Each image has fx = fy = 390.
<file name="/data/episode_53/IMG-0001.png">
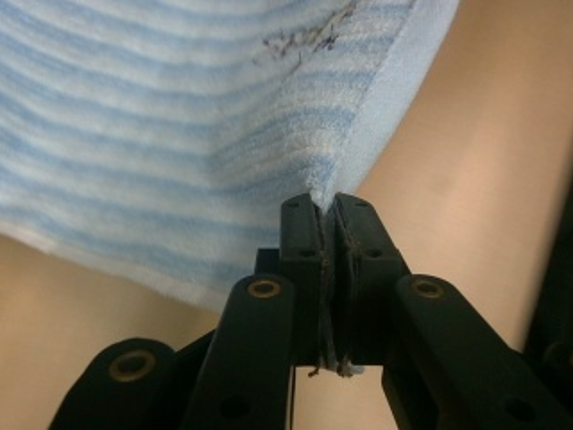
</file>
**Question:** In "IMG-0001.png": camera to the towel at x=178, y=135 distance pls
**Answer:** From where the picture was taken, the towel at x=178, y=135 is about 24.4 centimetres away.

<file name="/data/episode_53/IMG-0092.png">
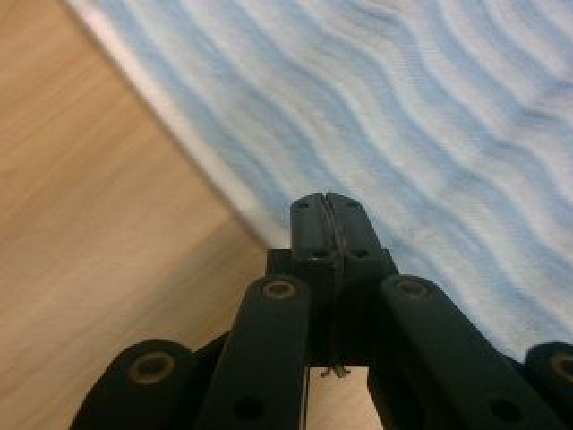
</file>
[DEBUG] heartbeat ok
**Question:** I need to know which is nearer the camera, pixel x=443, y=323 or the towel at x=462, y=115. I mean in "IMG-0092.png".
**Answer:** In the depth comparison of pixel x=443, y=323 and the towel at x=462, y=115, the closer one is pixel x=443, y=323.

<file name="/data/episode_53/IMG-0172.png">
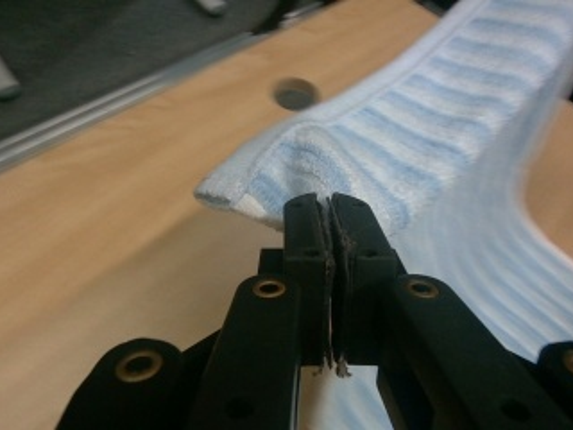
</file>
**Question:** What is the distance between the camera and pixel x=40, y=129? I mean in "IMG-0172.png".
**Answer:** Pixel x=40, y=129 appears at a camera distance of 36.4 centimetres.

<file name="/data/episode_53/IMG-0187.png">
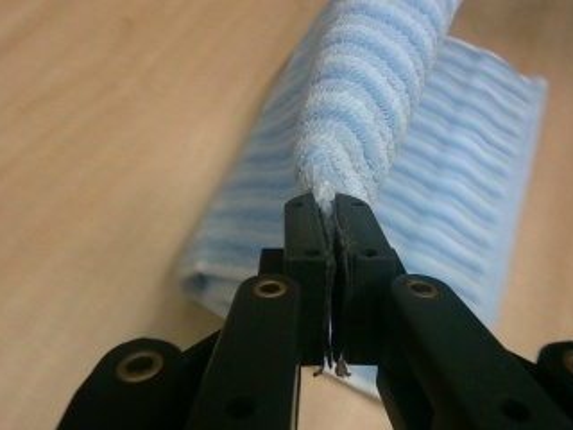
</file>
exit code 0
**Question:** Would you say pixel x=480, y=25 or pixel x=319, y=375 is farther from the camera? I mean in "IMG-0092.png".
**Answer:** Checking pixel x=480, y=25 against pixel x=319, y=375, the farther from the camera turns out to be pixel x=480, y=25.

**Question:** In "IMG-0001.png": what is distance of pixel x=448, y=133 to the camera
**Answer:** Seen from the camera, pixel x=448, y=133 lies at a depth of 25.7 centimetres.

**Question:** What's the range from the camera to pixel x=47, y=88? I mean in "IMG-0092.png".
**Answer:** The estimated depth of pixel x=47, y=88 from the camera is 15.0 centimetres.

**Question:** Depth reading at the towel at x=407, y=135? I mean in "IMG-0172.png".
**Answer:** The photo places the towel at x=407, y=135 at a depth of 17.8 centimetres.

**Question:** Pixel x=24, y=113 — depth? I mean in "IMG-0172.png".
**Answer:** The camera is separated from pixel x=24, y=113 by 115.2 centimetres.

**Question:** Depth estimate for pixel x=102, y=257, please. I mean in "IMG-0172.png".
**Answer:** Relative to the camera, pixel x=102, y=257 sits at a depth of 29.7 centimetres.

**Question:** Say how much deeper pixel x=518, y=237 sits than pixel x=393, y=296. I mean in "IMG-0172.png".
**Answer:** From the viewpoint, pixel x=518, y=237 is farther than pixel x=393, y=296 by approximately 26.9 centimetres.

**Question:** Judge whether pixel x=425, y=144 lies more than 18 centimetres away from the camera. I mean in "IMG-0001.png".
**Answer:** Yes

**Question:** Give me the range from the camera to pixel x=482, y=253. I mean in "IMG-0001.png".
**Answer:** Pixel x=482, y=253 lies at roughly 24.0 centimetres from the camera.

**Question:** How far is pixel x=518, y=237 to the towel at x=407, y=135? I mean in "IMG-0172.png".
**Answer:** The distance separating pixel x=518, y=237 and the towel at x=407, y=135 is roughly 22.9 centimetres.

